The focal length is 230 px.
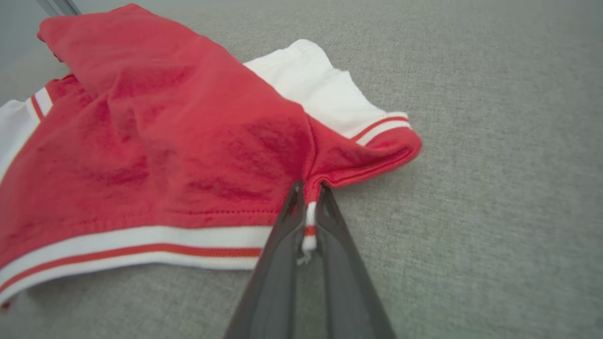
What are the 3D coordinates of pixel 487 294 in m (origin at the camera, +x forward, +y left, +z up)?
(0.078, -0.065, -0.043)

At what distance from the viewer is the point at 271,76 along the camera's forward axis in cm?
15.9

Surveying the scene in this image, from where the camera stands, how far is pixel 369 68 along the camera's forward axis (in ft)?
0.511

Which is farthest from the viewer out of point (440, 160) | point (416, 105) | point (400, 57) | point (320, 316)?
point (400, 57)

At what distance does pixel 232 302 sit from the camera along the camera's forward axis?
0.090m

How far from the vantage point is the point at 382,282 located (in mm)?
85

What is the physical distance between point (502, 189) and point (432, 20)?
0.541 ft

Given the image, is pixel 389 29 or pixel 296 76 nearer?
pixel 296 76

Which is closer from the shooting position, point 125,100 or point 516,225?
point 516,225

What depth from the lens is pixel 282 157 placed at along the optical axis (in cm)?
9.7

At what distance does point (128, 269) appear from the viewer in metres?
0.104

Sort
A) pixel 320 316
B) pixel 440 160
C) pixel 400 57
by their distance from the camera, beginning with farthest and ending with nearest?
1. pixel 400 57
2. pixel 440 160
3. pixel 320 316

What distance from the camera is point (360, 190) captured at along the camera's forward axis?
0.106 metres

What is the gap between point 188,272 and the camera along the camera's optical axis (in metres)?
0.099

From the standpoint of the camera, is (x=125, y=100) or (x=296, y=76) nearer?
(x=125, y=100)

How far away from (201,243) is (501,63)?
20.1 cm

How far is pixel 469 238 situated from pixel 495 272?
0.014 m

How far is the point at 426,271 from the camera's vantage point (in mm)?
85

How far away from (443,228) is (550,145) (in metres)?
0.072

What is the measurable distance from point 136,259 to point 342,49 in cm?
18.1

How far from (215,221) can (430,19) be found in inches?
9.08

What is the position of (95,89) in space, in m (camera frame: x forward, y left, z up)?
(0.122, 0.111, 0.044)

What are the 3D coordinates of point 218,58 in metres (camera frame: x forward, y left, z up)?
(0.121, 0.043, 0.058)
